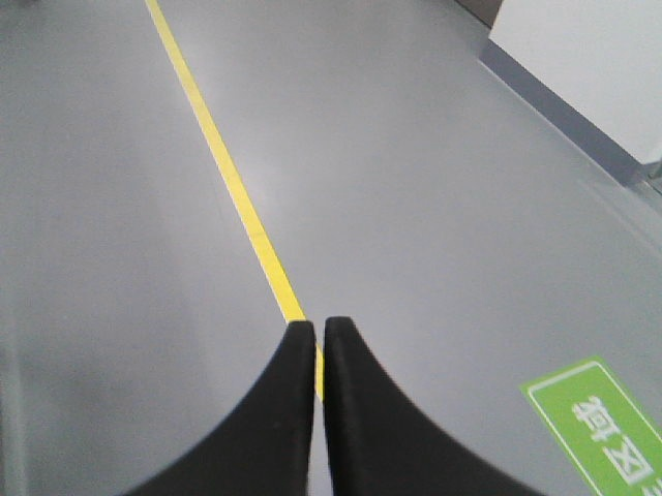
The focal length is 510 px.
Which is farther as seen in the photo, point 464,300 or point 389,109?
point 389,109

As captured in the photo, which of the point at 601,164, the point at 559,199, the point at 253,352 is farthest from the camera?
the point at 601,164

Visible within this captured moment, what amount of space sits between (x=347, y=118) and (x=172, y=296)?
1044 mm

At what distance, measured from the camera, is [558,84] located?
215.8 cm

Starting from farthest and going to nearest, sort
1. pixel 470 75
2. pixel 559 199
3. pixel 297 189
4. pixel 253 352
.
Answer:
pixel 470 75 → pixel 559 199 → pixel 297 189 → pixel 253 352

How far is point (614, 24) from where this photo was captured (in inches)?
74.28

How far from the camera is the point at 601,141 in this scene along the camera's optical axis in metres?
2.033

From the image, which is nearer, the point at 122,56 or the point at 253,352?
the point at 253,352

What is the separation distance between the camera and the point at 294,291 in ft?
4.628

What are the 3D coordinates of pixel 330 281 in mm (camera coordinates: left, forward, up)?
(-30, 1453, -159)

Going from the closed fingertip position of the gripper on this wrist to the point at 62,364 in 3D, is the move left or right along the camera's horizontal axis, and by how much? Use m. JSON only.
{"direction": "left", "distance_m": 0.591}

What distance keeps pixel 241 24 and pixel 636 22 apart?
1.635 meters

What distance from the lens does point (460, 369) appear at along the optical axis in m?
1.319

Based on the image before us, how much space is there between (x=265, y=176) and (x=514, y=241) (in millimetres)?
854

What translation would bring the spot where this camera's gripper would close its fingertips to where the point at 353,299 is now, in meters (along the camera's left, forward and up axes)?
(-0.093, 1.303, -0.175)

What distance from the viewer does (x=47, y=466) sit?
103.3 centimetres

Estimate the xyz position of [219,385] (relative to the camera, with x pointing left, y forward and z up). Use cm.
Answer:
(23.4, 119.6, -37.5)

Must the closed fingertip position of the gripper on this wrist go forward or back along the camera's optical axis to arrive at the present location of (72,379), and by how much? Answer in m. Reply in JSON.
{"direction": "forward", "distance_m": 1.038}

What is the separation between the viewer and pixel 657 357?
1447mm

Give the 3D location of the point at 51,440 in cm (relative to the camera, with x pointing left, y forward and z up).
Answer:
(55.7, 106.5, -44.7)

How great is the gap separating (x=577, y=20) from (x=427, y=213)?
1049 mm

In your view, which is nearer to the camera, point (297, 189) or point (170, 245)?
point (170, 245)

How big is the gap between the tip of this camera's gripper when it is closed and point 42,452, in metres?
1.171

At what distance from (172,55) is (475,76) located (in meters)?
1.386

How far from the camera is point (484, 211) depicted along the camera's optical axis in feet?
5.802

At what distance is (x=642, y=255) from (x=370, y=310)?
1.013 metres

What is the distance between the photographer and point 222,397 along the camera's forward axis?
1.177 m
